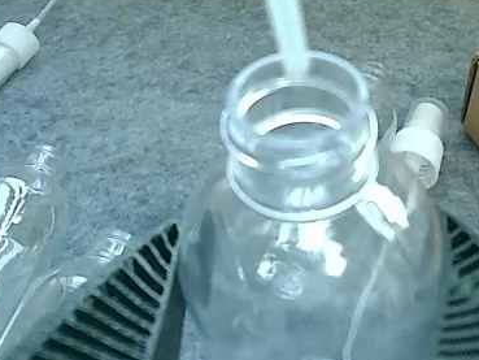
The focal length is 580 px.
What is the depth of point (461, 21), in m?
0.340
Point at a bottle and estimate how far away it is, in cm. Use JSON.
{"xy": [312, 265], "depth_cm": 8.7}
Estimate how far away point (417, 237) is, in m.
0.094
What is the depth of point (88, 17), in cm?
37.9
